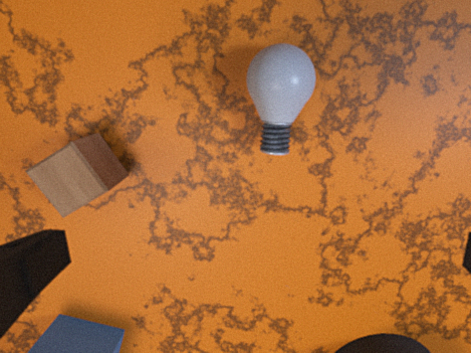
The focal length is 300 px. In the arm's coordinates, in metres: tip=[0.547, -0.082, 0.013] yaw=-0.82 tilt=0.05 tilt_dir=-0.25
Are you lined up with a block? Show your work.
Block: at (78, 173)
Where the gripper would land: (255, 157)
Gap right in the image ≈ -0.090 m
Gap up in the image ≈ 0.000 m
Image right, in the arm's axes = (cos(yaw), sin(yaw)) = (cos(-0.82), sin(-0.82)) = (0.682, -0.731)
Image up, in the arm's axes = (-sin(yaw), cos(yaw)) = (0.731, 0.682)
Move = gap right · image right + gap up · image up = -0.090 · (0.682, -0.731) + 0.000 · (0.731, 0.682) = (-0.061, 0.066) m
New position = tip + move = (0.547, -0.082) + (-0.061, 0.066) = (0.486, -0.016) m
Length of the move = √((-0.061)² + 0.066²) = 0.090 m
Lined up (within 0.02 m)? 0.090 ≥ 0.02, so no
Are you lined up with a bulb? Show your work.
Bulb: at (279, 91)
Where the gripper would land: (255, 157)
Gap right in the image ≈ 0.011 m
Gap up in the image ≈ 0.039 m
Image right, in the arm's axes = (cos(yaw), sin(yaw)) = (cos(-0.82), sin(-0.82)) = (0.682, -0.731)
Image up, in the arm's axes = (-sin(yaw), cos(yaw)) = (0.731, 0.682)
Move = gap right · image right + gap up · image up = 0.011 · (0.682, -0.731) + 0.039 · (0.731, 0.682) = (0.036, 0.019) m
New position = tip + move = (0.547, -0.082) + (0.036, 0.019) = (0.583, -0.063) m
Length of the move = √(0.036² + 0.019²) = 0.041 m
Lined up (within 0.02 m)? 0.041 ≥ 0.02, so no
